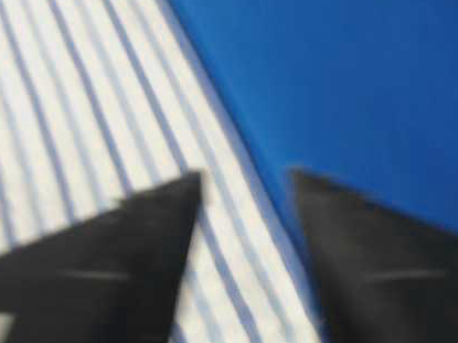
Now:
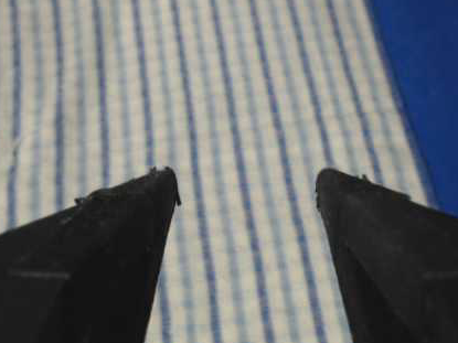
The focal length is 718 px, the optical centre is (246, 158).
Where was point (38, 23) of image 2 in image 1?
out of view
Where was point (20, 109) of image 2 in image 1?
out of view
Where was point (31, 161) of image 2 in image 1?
out of view
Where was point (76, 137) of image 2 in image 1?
out of view
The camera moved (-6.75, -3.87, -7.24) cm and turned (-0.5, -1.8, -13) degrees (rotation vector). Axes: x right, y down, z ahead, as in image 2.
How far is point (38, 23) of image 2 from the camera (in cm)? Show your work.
Same point in image 1: out of view, so can't triangulate
Depth by eye: about 42.4 cm
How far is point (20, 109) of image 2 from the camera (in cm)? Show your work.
Same point in image 1: out of view, so can't triangulate
Depth by eye: about 39.7 cm
